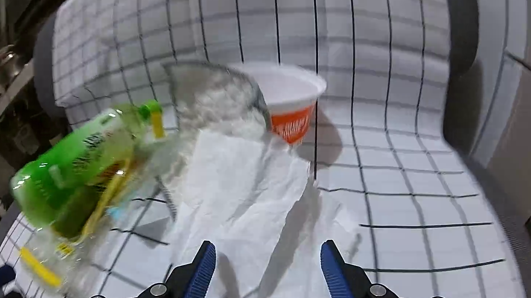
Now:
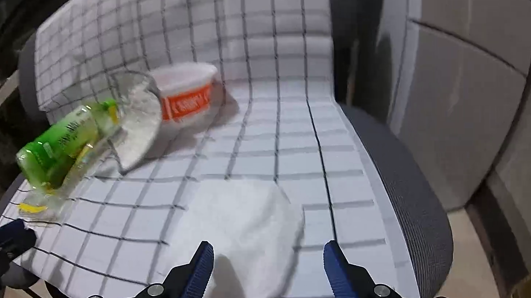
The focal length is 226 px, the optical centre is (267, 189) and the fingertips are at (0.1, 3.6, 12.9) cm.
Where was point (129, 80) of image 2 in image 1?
[199, 78]
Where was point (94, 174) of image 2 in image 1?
[132, 227]
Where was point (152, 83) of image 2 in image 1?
[257, 92]
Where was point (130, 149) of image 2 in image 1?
[189, 189]
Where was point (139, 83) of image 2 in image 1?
[220, 87]
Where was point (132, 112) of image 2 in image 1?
[199, 130]
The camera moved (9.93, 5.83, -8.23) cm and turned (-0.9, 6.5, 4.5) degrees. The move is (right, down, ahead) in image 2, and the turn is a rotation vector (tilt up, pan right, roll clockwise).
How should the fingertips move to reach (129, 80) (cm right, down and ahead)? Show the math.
Same point in image 1: (199, 78)
Lens distortion: too large to triangulate
Estimated depth ≈ 21.8 cm
Right of the camera ≈ -17.3 cm
Down from the camera ≈ -13.7 cm
Offset = (right, down, depth) − fingertips = (-17.3, -13.7, 21.8) − (0.1, 3.6, 12.9) = (-17.4, -17.3, 8.9) cm
Between the fingers? no
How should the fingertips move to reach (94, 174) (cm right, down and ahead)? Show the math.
Same point in image 1: (132, 227)
Lens distortion: too large to triangulate
Estimated depth ≈ 23.6 cm
Right of the camera ≈ -23.2 cm
Down from the camera ≈ -2.1 cm
Offset = (right, down, depth) − fingertips = (-23.2, -2.1, 23.6) − (0.1, 3.6, 12.9) = (-23.3, -5.7, 10.7) cm
Between the fingers? no
